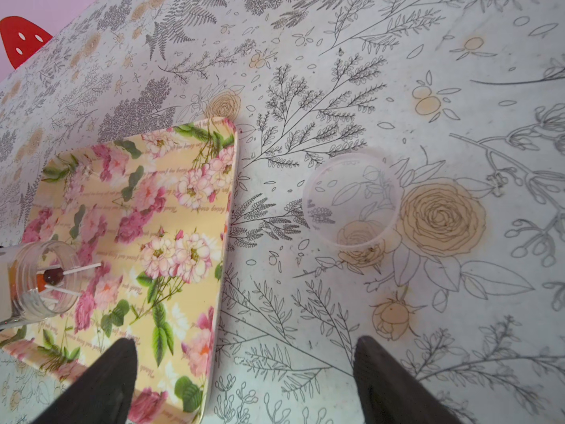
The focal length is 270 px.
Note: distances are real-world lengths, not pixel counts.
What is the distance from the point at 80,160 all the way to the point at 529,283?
40.4cm

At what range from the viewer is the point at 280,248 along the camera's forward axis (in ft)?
0.607

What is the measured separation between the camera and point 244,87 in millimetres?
235

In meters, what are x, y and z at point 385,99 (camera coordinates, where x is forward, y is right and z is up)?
(0.188, 0.067, 0.070)

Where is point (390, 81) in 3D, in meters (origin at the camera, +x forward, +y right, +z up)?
(0.190, 0.071, 0.082)

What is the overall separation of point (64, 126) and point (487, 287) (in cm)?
49.2

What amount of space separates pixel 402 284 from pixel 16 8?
0.762 m

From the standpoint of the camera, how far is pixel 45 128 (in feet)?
1.212

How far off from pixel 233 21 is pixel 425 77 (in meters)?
0.193

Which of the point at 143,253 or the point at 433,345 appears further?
the point at 143,253

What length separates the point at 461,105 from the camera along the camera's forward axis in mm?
171

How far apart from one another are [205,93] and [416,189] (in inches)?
7.93

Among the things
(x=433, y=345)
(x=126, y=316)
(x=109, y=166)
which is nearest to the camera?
(x=433, y=345)

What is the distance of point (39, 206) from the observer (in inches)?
11.66

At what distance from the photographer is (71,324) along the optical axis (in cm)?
23.4

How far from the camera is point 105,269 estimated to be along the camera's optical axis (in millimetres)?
234

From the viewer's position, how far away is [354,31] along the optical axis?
0.210 meters

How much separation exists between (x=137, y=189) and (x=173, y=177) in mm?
47

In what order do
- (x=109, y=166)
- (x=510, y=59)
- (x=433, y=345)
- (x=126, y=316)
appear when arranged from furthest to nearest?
(x=109, y=166) → (x=126, y=316) → (x=510, y=59) → (x=433, y=345)

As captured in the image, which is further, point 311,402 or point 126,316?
point 126,316

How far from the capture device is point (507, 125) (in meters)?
0.161

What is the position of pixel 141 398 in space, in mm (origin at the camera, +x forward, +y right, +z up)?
(186, -105, -129)

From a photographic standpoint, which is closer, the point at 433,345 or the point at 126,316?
the point at 433,345
